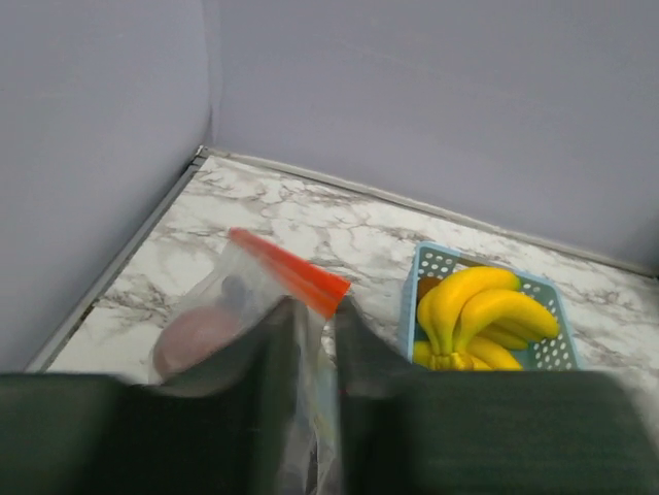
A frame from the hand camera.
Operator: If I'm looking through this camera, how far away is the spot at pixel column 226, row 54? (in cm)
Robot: Close to 66.7 cm.
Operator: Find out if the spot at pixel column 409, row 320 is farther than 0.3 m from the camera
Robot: yes
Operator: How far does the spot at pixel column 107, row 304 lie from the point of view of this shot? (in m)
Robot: Around 0.477 m.
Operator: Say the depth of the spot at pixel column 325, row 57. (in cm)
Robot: 64.6 cm.
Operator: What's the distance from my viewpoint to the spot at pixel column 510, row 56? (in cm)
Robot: Looks like 60.4 cm.
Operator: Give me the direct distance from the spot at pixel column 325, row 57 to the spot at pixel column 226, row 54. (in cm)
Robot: Roughly 16.9 cm.
